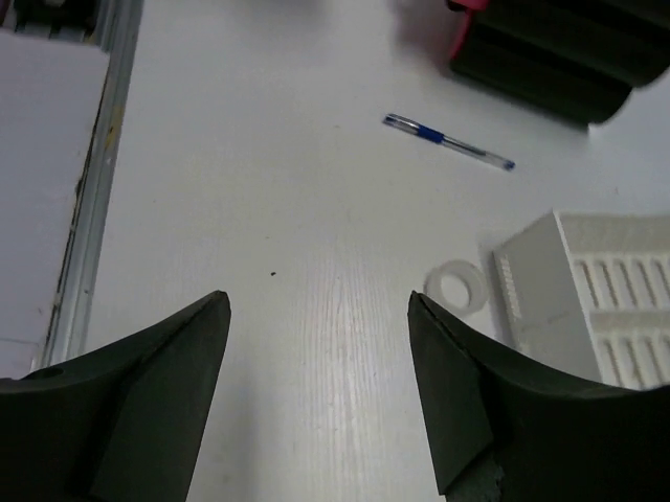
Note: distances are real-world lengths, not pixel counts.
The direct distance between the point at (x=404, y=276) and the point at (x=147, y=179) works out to 24.9 centimetres.
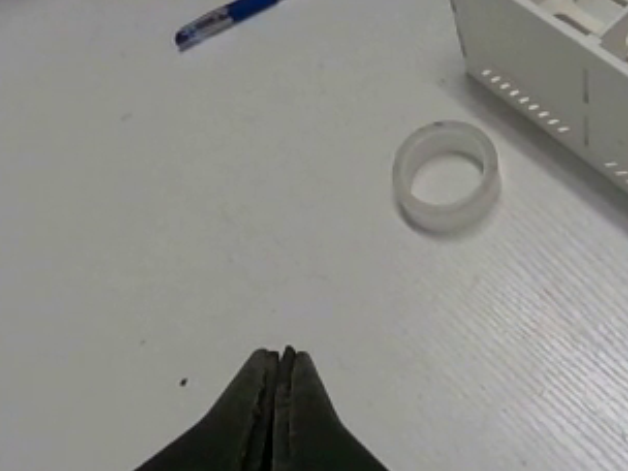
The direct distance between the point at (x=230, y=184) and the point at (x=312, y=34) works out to 10.2 centimetres.
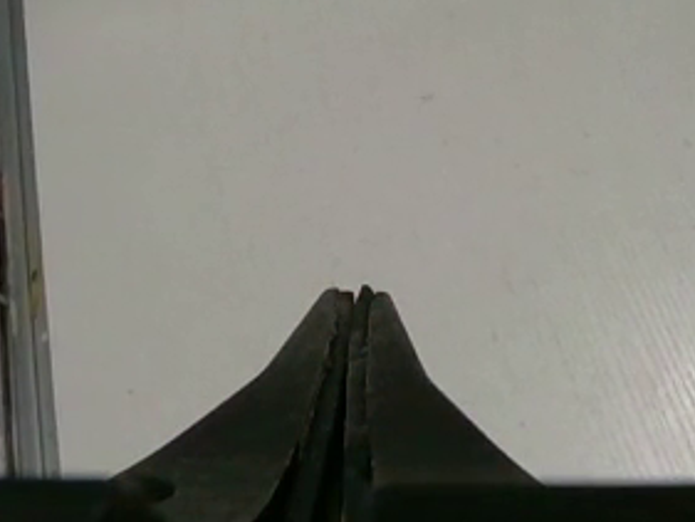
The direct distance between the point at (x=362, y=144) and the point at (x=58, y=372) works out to 17.6 centimetres.
